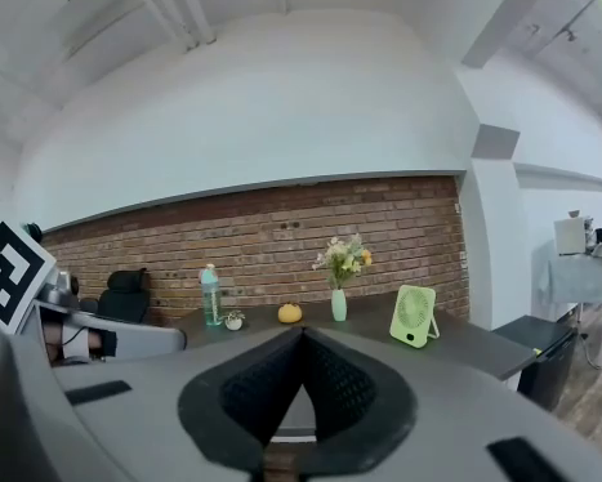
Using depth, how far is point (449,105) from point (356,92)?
62.9 cm.

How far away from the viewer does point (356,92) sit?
98.9 cm.

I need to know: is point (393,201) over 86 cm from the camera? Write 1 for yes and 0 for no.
1

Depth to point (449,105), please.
91.0 cm.

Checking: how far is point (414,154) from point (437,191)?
31.5 cm.

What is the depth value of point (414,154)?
95.5 cm.

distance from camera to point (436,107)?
95.8 cm.

